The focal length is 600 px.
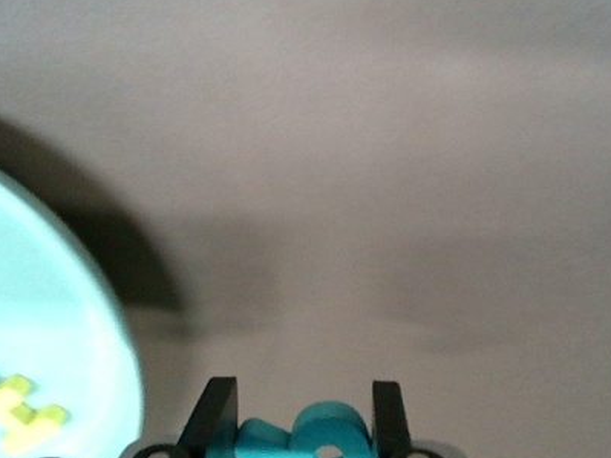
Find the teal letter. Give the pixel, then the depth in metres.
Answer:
(303,457), 0.151 metres

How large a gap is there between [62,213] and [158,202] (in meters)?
0.037

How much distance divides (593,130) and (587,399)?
0.118 metres

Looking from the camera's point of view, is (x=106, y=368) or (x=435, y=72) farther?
(x=106, y=368)

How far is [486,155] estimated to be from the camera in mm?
199

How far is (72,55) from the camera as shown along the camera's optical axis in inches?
7.68

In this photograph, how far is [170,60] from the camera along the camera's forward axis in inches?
7.61

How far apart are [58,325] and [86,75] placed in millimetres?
101

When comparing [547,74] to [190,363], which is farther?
[190,363]

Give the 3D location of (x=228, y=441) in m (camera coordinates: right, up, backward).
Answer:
(-0.019, -0.054, -0.153)

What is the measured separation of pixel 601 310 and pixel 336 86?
0.439 feet

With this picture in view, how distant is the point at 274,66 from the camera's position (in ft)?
0.628

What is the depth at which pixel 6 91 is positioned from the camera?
0.663 ft

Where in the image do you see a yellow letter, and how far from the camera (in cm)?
(14,408), 25.5 cm

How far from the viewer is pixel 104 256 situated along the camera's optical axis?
0.229m

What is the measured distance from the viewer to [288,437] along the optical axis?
0.157 m

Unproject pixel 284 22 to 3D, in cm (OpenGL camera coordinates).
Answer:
(-0.7, 6.5, -18.5)

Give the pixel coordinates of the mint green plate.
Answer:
[75, 278]

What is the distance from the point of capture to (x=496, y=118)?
19.3 centimetres
